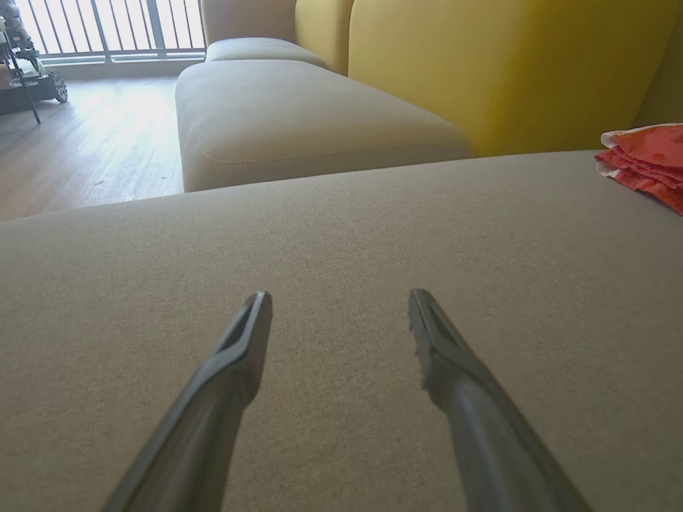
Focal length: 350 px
[INFO] camera range to the wooden floor at (25, 164) (m): 1.390
[INFO] nearer the camera, point (399, 19) or point (112, 108): point (399, 19)
[INFO] est. distance point (355, 272) to the wooden floor at (25, 164) (m): 1.803
[INFO] point (126, 271) range from camera (m): 0.253
